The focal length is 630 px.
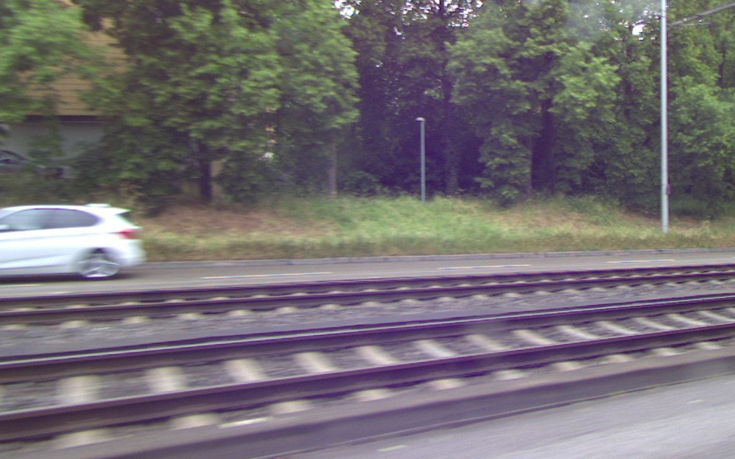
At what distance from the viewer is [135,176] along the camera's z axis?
1983 centimetres

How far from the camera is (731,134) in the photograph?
2573 cm

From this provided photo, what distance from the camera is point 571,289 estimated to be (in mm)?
10790

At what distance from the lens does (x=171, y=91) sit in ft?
66.4

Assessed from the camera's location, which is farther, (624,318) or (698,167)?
(698,167)

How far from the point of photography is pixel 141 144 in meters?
19.6

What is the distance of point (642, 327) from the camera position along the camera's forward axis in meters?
7.67

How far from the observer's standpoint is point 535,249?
22.0 m

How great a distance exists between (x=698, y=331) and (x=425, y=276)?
19.1 ft

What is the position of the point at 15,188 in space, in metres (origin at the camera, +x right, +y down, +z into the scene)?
(-10.48, -1.22, 20.23)

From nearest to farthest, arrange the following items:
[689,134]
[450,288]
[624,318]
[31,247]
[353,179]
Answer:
[624,318] < [450,288] < [31,247] < [689,134] < [353,179]

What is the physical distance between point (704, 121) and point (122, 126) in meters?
22.4

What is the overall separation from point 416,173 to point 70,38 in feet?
66.2

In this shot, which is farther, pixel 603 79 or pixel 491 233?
pixel 603 79

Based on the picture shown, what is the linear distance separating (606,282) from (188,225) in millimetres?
11311

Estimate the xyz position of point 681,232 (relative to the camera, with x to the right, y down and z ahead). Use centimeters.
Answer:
(1332, 14, 2554)

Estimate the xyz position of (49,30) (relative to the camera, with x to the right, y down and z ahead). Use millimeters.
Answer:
(-7783, -4733, 16360)

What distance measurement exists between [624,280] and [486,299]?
3.83m

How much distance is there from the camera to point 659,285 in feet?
37.5

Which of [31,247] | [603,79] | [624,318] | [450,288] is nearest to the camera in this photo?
[624,318]

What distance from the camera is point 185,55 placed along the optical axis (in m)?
19.6

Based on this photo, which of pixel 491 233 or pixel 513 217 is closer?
pixel 491 233

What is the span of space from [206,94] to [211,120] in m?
0.76
